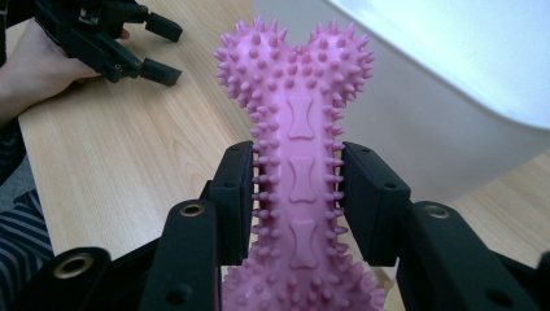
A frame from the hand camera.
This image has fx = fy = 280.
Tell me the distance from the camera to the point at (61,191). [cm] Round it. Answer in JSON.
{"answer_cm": 28}
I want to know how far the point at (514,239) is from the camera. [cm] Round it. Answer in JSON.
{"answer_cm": 23}
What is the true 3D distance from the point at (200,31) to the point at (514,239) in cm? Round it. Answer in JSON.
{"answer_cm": 40}
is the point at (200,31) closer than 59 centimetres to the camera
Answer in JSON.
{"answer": true}
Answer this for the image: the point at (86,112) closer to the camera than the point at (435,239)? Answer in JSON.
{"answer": false}
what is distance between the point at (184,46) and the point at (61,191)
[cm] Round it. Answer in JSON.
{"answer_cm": 22}
